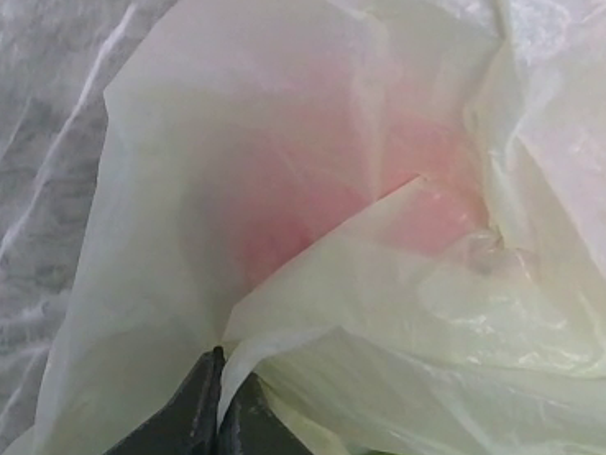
Operator: Give the depth of pixel column 188, row 404 relative to the camera. Round it. Spell it out.
Robot: eleven centimetres
Operator: Tell me the distance between the camera and pixel column 66, row 202. Round it. Spell it out.
Robot: sixteen centimetres
Operator: Along the camera's depth axis, how much farther is pixel column 431, row 317 than pixel column 243, row 409? Round it. Spell it out.
Robot: six centimetres
